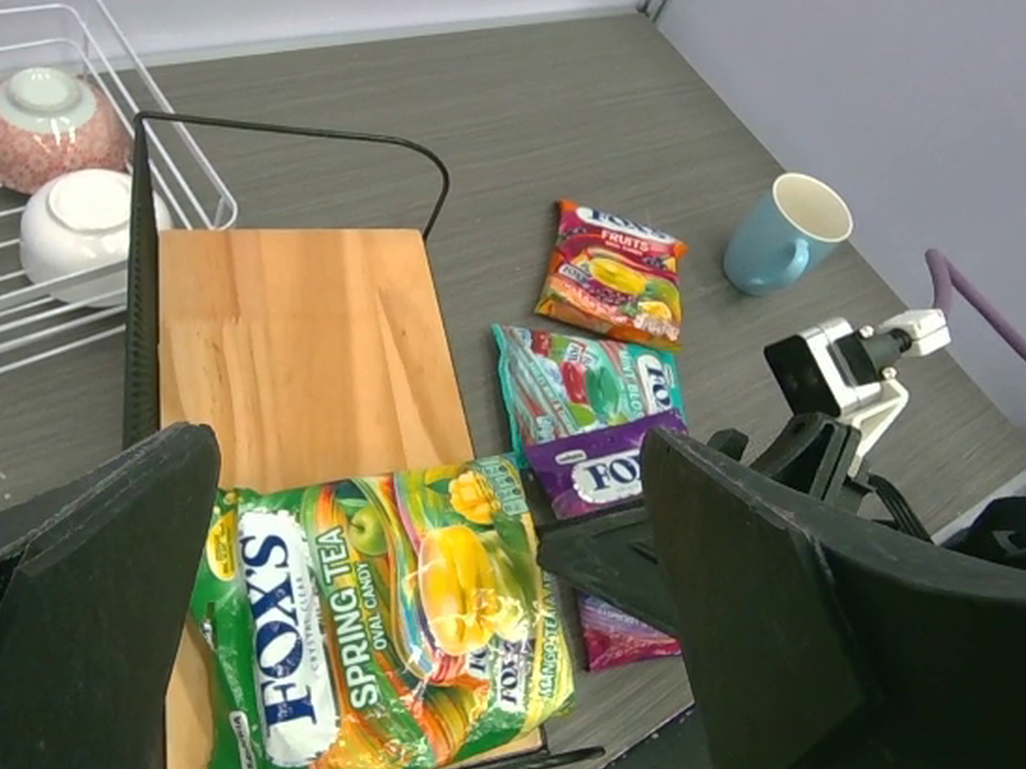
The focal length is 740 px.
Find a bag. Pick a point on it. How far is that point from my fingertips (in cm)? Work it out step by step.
Where the fingertips would meet: pixel (428, 441), depth ≈ 14.9 cm
Bag: pixel (387, 638), depth ≈ 28.5 cm
Ahead = object depth - fingertip depth = 28.5 - 14.9 = 13.6 cm
Right of the fingertips ≈ -1.9 cm
Down from the fingertips ≈ 9.3 cm
Straight-line distance = sqrt(ahead^2 + right^2 + down^2) = sqrt(13.6^2 + (-1.9)^2 + 9.3^2) = 16.6 cm
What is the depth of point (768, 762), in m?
0.10
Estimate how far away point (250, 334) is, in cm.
38.0
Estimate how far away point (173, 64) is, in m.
0.70
